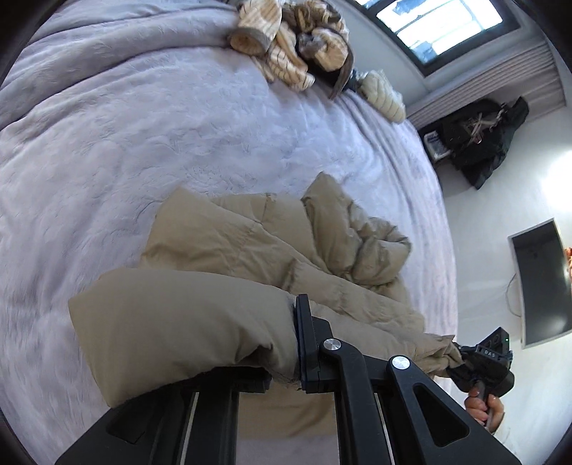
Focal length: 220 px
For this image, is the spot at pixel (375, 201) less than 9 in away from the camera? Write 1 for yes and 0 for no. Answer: 0
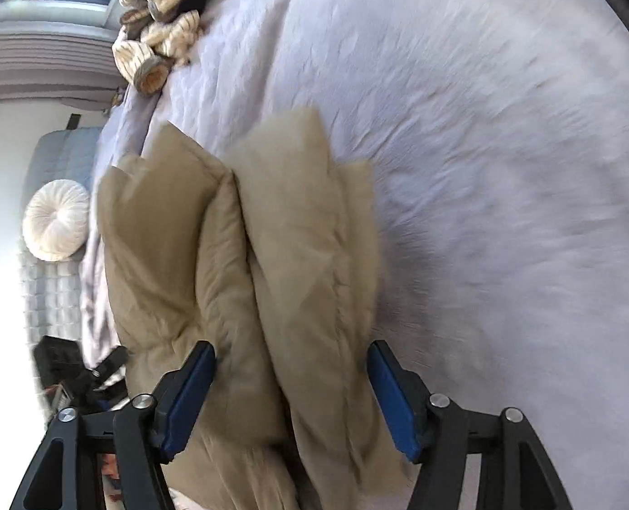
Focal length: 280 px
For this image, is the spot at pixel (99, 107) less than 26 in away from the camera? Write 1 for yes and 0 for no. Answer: 0
